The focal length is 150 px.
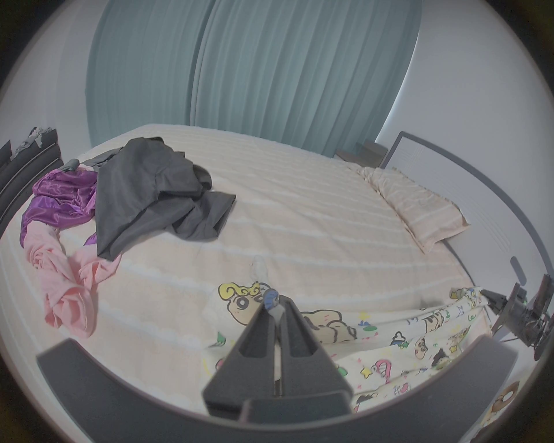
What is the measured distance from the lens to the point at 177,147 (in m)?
0.537

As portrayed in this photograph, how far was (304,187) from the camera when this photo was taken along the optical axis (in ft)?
1.686

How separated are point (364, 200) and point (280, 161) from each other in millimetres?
420

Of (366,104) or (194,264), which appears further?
(366,104)

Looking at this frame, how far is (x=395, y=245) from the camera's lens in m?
0.402

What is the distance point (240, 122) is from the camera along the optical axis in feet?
3.697

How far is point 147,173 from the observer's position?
24.7 cm

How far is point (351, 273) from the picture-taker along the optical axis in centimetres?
27.8

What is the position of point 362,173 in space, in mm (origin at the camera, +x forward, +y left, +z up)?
(852, -556, 308)

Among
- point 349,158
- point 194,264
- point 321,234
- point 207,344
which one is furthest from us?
point 349,158

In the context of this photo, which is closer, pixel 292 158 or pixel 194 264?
pixel 194 264

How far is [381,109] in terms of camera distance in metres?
1.048

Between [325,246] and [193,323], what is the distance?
27.9 centimetres

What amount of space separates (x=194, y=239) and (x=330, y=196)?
453 mm

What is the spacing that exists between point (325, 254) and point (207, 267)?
0.228 metres

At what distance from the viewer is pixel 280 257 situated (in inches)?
10.46

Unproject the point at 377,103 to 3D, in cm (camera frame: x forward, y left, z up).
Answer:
(101.6, -96.5, 112.4)

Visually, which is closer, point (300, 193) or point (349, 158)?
point (300, 193)

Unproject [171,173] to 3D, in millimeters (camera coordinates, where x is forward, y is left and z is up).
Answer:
(256, 212, 97)

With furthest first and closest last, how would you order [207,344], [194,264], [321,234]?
[321,234]
[194,264]
[207,344]

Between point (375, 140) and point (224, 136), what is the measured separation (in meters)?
1.455

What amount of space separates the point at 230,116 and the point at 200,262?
52.17 inches

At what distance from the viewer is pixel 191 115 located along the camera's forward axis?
102.1 cm
